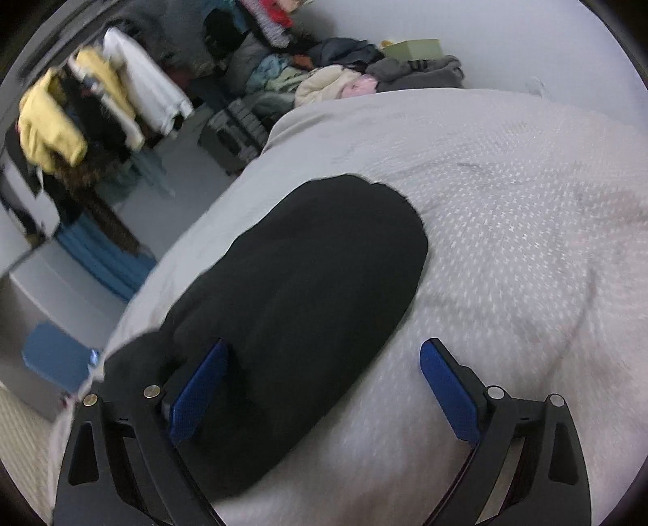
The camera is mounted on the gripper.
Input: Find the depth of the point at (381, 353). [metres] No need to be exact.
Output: Roughly 0.12 metres.
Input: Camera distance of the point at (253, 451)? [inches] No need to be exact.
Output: The point at (253, 451) sits about 4 inches away.
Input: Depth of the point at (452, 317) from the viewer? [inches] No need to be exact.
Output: Around 4 inches.
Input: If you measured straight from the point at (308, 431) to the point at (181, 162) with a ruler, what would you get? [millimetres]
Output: roughly 2113 millimetres
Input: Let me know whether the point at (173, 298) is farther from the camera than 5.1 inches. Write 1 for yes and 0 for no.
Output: 1
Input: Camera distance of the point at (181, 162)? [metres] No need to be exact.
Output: 1.63 metres.
